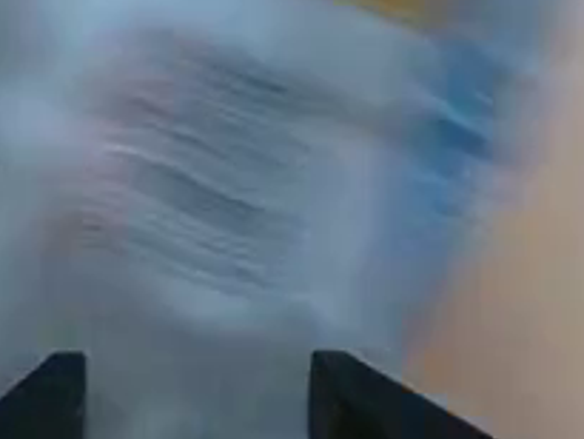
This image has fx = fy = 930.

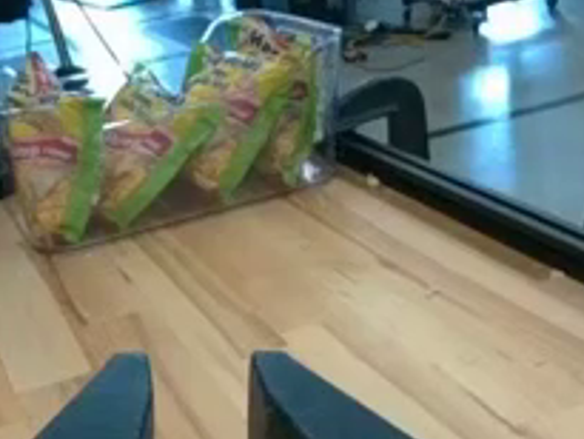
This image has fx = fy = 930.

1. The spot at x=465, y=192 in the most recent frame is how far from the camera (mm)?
622
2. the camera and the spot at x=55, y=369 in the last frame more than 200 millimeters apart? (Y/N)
Y
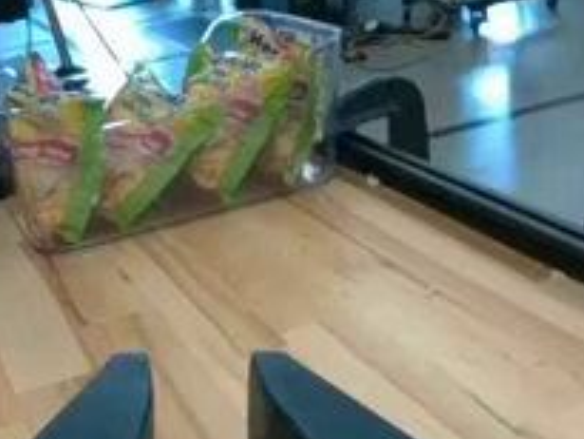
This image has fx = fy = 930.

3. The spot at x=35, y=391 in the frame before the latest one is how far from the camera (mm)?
456
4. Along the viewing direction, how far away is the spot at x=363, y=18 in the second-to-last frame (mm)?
5013
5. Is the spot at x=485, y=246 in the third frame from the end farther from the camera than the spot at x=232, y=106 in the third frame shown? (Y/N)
N
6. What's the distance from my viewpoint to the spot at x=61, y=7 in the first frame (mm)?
139
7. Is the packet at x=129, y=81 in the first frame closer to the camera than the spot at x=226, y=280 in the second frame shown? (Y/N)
Y
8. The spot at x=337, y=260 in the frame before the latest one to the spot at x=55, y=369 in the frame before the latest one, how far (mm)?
188
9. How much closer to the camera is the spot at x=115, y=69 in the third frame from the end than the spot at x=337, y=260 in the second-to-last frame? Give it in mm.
434
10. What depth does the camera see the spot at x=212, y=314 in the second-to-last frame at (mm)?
523
